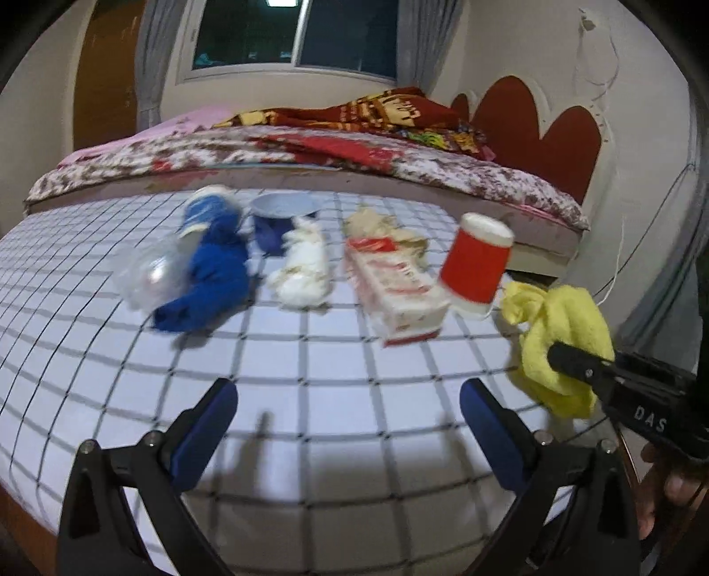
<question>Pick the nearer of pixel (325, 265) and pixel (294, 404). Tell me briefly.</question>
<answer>Pixel (294, 404), by the look of it.</answer>
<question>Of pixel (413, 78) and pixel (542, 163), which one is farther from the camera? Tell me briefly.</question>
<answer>It would be pixel (413, 78).</answer>
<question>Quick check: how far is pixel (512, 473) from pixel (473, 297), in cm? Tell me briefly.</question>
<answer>Around 18.8cm.</answer>
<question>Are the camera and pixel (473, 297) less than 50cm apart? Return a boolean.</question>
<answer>True</answer>
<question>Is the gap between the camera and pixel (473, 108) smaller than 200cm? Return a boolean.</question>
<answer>True</answer>
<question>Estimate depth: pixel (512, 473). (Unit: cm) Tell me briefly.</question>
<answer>It's 6.1cm away.</answer>
